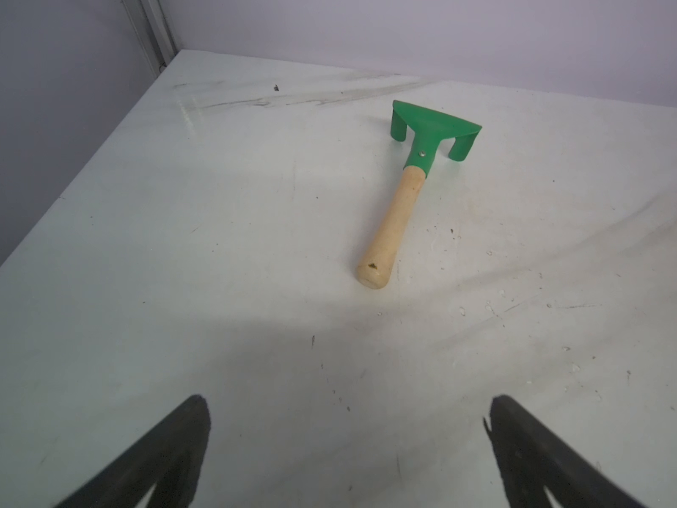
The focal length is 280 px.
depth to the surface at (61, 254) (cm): 19.7
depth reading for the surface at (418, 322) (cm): 17.6
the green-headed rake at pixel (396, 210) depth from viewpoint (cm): 19.1
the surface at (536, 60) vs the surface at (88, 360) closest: surface at (88, 360)
